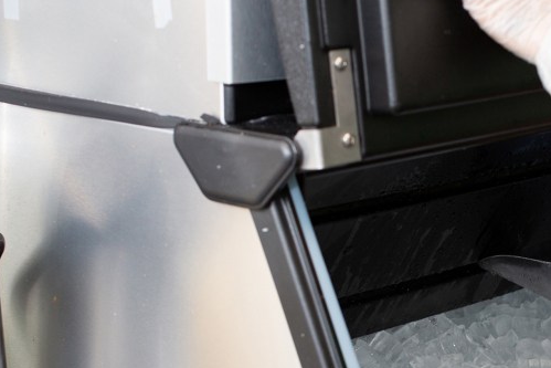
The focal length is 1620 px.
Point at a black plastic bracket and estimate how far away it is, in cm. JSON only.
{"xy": [235, 163], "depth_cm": 115.8}
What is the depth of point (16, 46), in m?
1.298
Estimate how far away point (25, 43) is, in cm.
129.0
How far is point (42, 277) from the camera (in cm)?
133.1
